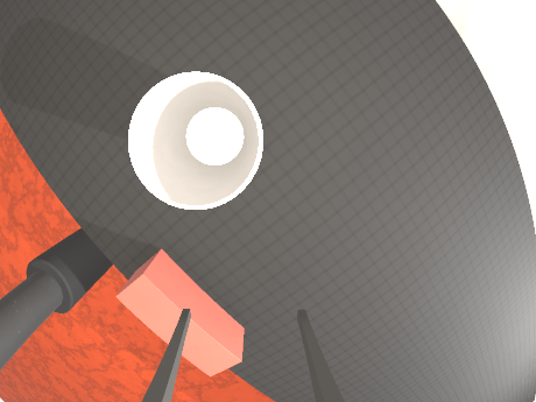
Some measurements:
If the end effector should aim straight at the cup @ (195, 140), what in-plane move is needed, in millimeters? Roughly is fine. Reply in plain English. The alignment correction needed for the cup @ (195, 140) in the tool frame is 50 millimetres to the left and 99 millimetres up.
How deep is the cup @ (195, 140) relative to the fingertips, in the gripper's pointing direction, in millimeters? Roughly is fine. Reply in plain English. Along where the gripper points, the separation between its tips and the cup @ (195, 140) is 137 millimetres.
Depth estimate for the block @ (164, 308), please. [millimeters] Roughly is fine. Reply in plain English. The image puts the block @ (164, 308) at a depth of 259 millimetres.
